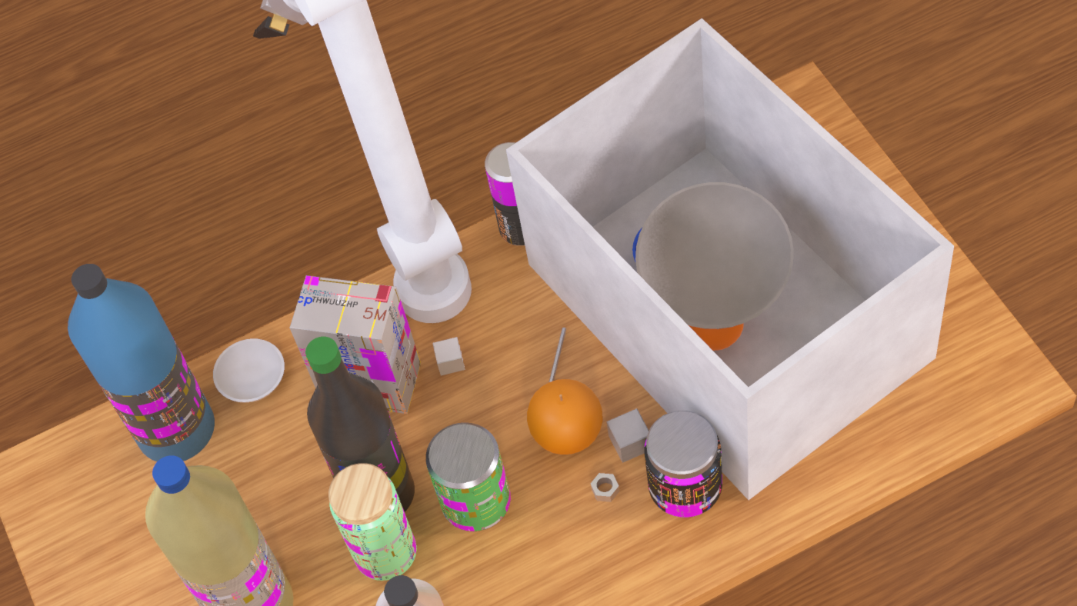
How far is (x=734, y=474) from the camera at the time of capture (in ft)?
6.184

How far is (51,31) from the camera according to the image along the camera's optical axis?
3340 mm

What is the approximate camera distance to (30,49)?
10.901 feet

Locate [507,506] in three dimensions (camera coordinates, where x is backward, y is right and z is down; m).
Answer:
(-1.909, -0.032, 0.211)

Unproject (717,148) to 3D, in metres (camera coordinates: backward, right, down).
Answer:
(-2.101, 0.204, -0.176)

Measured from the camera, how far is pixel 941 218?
293.8 cm

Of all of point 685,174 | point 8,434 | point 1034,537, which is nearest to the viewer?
point 685,174

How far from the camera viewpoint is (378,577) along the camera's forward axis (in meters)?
1.879

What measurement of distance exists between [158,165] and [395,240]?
1.325 m

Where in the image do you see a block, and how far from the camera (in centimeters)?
(628, 434), 191.1 centimeters

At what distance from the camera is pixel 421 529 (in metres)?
1.918

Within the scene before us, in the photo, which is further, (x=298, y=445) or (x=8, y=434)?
(x=8, y=434)

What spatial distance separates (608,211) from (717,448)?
37.5cm

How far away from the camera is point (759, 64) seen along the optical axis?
10.284 ft

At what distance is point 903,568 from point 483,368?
91.0 cm

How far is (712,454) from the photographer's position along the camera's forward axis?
5.956 ft

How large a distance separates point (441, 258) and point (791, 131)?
1.289 ft

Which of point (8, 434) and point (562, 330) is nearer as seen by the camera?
point (562, 330)

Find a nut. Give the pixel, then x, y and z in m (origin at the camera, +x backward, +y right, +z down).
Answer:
[603, 480], at (-1.918, 0.068, 0.185)
